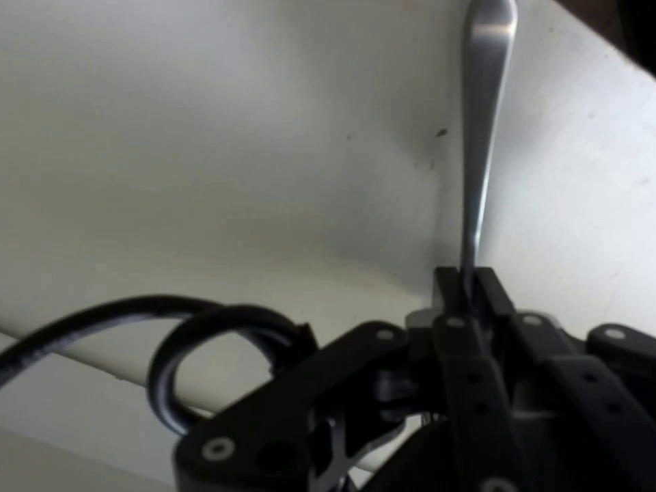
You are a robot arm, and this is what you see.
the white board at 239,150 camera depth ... 15.5 cm
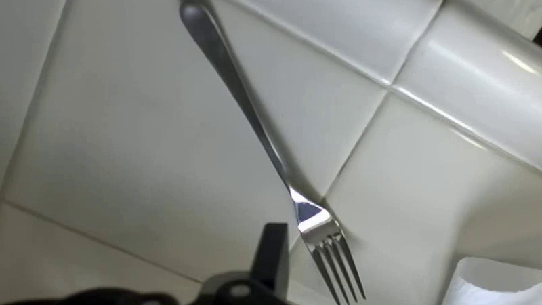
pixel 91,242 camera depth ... 29.2 cm
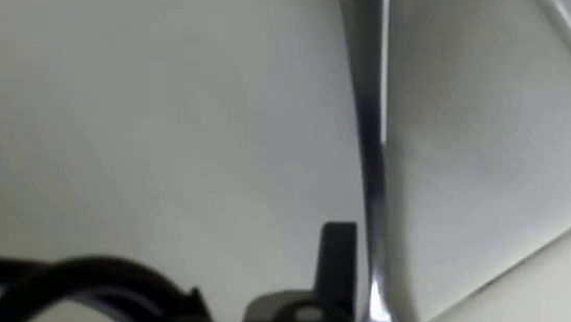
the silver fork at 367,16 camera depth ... 16.3 cm
